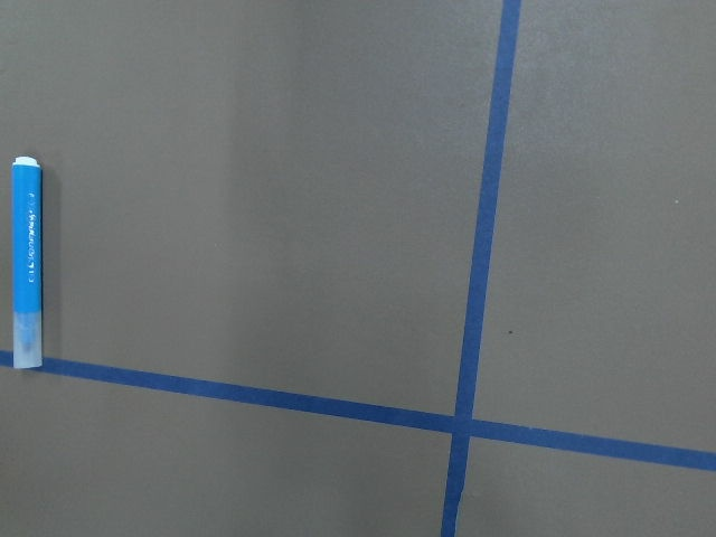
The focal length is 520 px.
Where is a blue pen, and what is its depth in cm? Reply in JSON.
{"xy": [26, 168], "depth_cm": 32.6}
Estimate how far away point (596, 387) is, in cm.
29.1
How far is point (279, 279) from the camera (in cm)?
31.6
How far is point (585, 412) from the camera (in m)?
0.29
